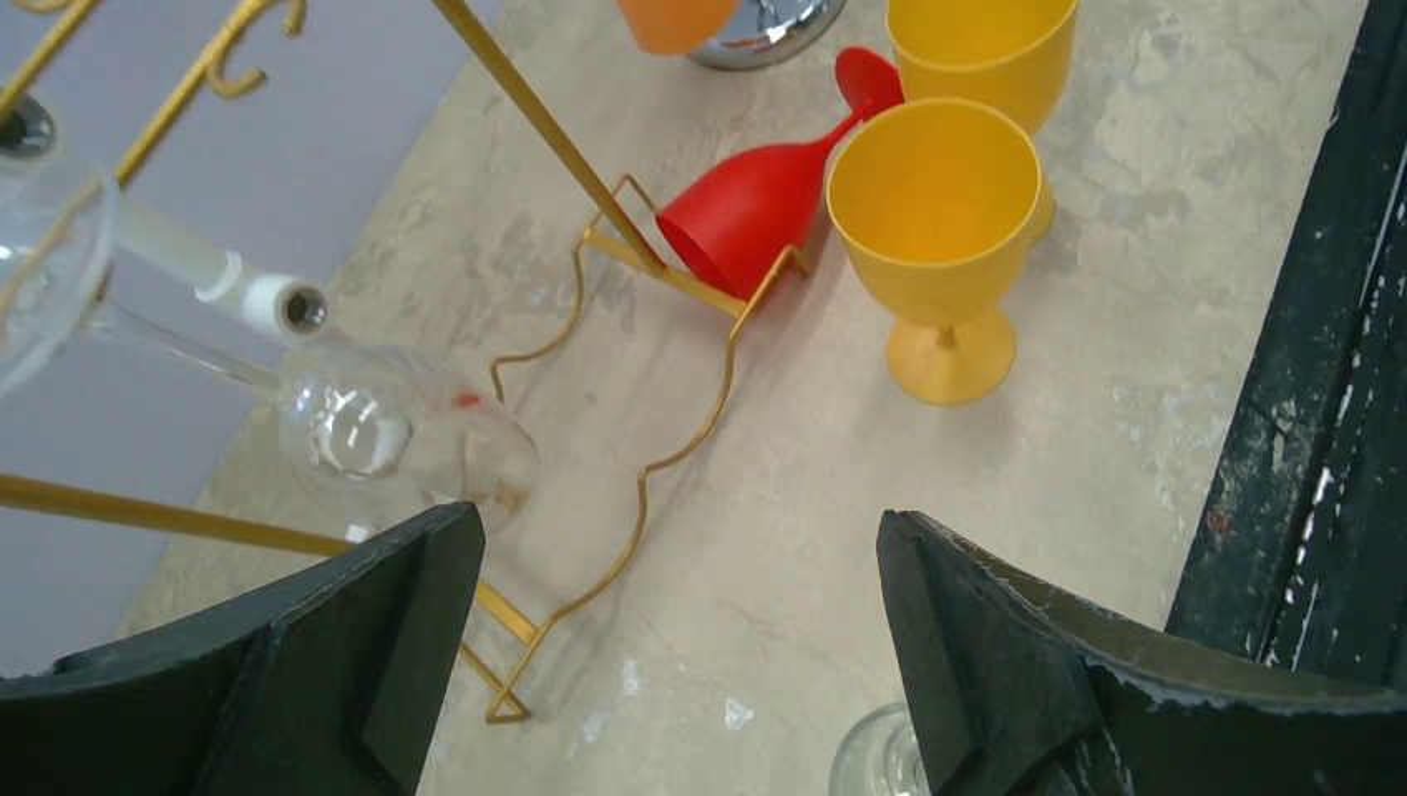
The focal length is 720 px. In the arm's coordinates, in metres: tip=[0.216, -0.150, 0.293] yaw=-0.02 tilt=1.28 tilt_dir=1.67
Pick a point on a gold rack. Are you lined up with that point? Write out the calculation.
Gold rack: at (60, 504)
Going straight down, the gripper lands at: (887, 643)
Gap right in the picture ≈ -0.228 m
Gap up in the picture ≈ 0.026 m
Picture right, in the arm's axes = (cos(yaw), sin(yaw)) = (cos(-0.02), sin(-0.02)) = (1.000, -0.020)
Picture up, in the arm's axes = (-sin(yaw), cos(yaw)) = (0.020, 1.000)
Move = gap right × picture right + gap up × picture up = -0.228 × (1.000, -0.020) + 0.026 × (0.020, 1.000) = (-0.227, 0.031) m
Goal = tip + move = (0.216, -0.150) + (-0.227, 0.031) = (-0.011, -0.119) m
Length of the move = √((-0.227)² + 0.031²) = 0.229 m
Lined up (within 0.02 m)? 0.229 ≥ 0.02, so no
